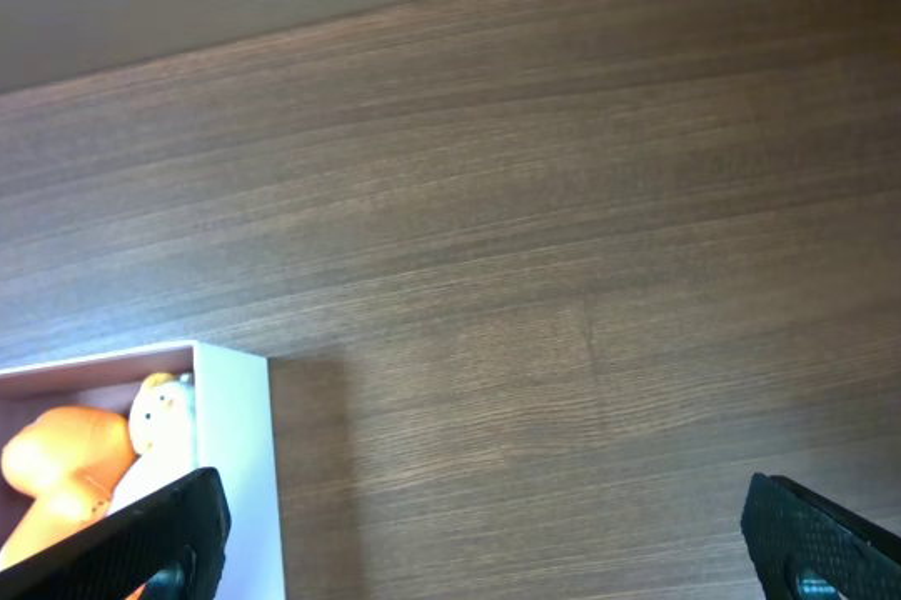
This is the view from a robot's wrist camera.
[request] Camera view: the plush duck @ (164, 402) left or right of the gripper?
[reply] For the plush duck @ (164, 402), it's left.
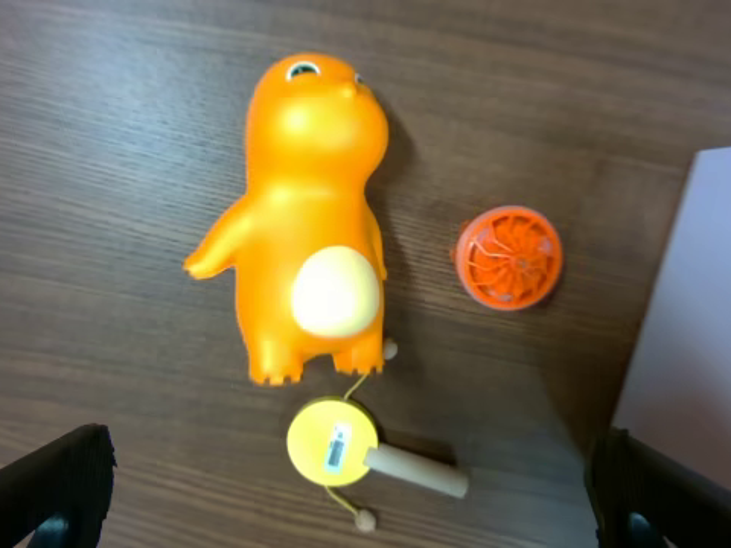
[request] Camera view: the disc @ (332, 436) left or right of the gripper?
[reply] For the disc @ (332, 436), it's left.
